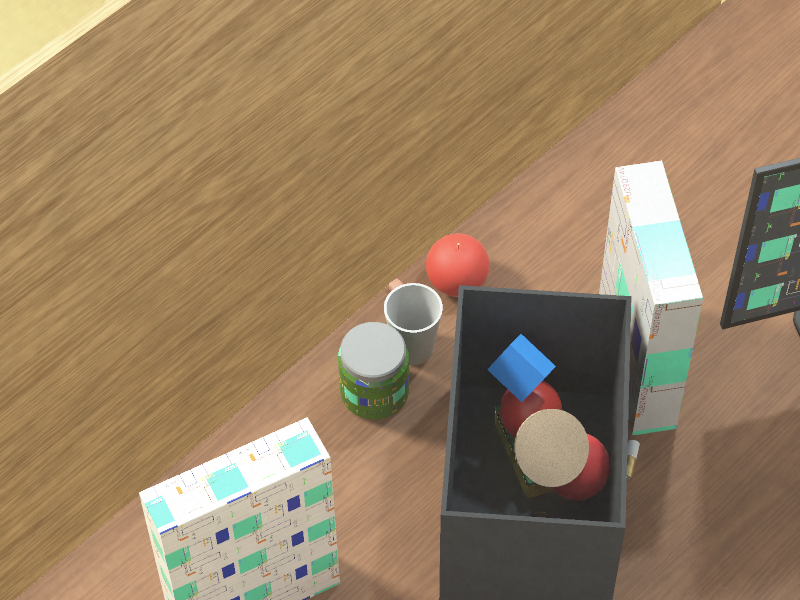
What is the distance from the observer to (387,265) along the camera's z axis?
3385mm

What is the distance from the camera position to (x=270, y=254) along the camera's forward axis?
3059mm

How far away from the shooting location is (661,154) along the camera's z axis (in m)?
2.791

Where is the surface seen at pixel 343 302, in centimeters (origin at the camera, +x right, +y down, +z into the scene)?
(-9.1, 0.4, 334.7)

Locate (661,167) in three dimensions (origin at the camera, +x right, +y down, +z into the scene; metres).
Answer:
(0.304, -0.154, 2.411)

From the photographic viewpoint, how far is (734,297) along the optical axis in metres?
2.407

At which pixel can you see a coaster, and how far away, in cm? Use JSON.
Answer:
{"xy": [551, 447], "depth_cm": 238.9}

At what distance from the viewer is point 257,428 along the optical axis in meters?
2.565

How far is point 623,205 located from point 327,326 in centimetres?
104.1

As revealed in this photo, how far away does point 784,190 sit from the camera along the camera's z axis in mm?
2245

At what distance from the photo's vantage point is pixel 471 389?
2.589 metres

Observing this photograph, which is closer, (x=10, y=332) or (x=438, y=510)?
(x=438, y=510)

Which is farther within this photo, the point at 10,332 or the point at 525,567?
the point at 10,332

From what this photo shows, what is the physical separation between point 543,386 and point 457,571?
252mm

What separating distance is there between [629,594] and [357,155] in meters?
0.909

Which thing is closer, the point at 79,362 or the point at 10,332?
the point at 10,332

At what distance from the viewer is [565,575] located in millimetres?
2349

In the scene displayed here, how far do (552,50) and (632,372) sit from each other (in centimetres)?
98.8
